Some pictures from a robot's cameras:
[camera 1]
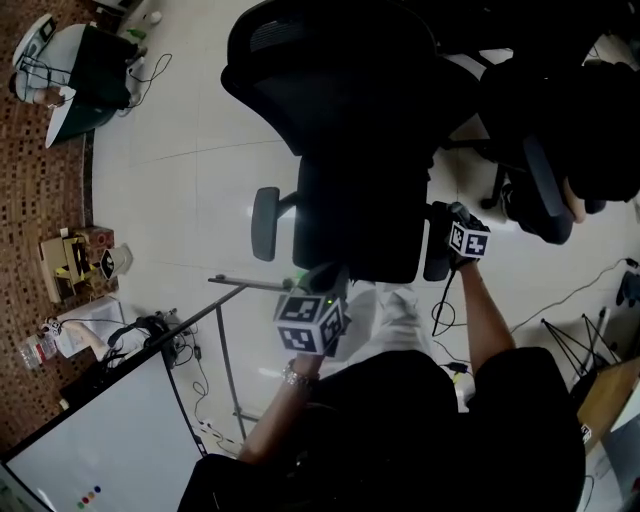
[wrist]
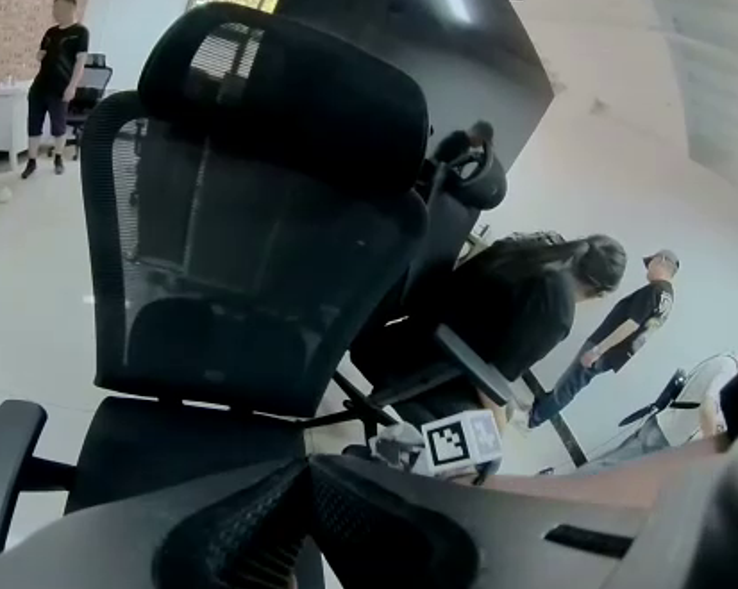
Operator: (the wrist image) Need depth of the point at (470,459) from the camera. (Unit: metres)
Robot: Somewhere near 0.305 m.
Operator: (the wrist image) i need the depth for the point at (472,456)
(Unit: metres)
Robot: Approximately 0.308 m.
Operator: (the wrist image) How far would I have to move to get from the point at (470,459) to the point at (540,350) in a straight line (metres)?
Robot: ~0.436 m
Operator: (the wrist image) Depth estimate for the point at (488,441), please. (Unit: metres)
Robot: Around 0.323 m.
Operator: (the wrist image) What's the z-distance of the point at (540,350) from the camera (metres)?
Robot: 0.624 m from the camera.
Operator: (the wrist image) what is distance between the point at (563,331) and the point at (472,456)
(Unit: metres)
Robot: They're about 0.465 m apart.
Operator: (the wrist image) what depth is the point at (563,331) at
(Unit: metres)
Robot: The depth is 0.606 m.
